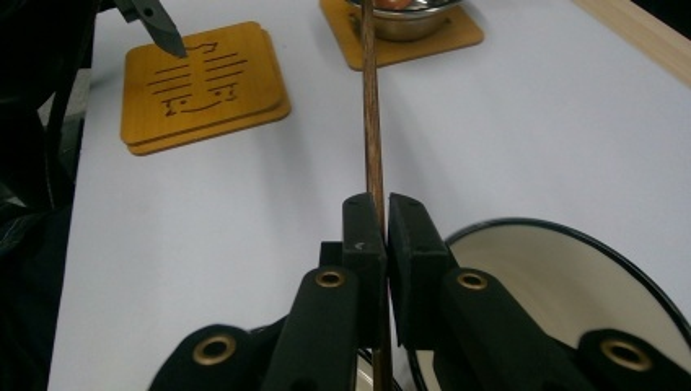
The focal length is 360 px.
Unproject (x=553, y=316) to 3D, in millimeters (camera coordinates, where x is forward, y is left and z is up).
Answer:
(154, -91, -53)

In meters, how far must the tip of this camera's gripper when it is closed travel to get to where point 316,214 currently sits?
0.143

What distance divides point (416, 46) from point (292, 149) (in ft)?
0.543

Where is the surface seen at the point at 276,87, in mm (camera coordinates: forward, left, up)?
(318, 62, 97)

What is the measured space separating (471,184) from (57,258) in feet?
1.183

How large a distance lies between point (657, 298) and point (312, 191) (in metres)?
0.199

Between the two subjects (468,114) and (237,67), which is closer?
(468,114)

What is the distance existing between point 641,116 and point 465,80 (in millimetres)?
141

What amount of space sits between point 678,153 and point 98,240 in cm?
42.7

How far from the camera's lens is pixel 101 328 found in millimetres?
216

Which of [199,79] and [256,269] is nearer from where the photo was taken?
[256,269]

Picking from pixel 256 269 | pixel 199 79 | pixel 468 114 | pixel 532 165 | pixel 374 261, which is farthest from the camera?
pixel 199 79

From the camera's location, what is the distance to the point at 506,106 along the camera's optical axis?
0.977ft

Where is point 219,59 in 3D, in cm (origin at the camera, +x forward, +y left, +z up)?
(34.5, 12.3, 13.3)

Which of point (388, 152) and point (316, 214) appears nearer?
point (316, 214)

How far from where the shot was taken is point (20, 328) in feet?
0.928

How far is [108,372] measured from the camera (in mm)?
202

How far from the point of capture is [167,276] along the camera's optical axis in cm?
23.3

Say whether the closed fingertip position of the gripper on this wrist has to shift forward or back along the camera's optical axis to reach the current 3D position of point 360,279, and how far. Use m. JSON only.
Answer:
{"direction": "back", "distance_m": 0.038}

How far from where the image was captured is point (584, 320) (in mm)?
143

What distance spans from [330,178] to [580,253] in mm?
174

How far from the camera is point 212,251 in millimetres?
241

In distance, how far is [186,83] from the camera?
327 millimetres

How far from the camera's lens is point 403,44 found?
1.135ft

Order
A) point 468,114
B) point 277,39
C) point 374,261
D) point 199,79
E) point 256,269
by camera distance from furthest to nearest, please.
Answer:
point 277,39, point 199,79, point 468,114, point 256,269, point 374,261

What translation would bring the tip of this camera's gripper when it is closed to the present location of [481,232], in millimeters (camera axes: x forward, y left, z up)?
(18, -41, -7)

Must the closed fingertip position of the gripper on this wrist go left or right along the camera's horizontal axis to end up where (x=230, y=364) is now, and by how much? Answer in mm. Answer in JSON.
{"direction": "left", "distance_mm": 26}
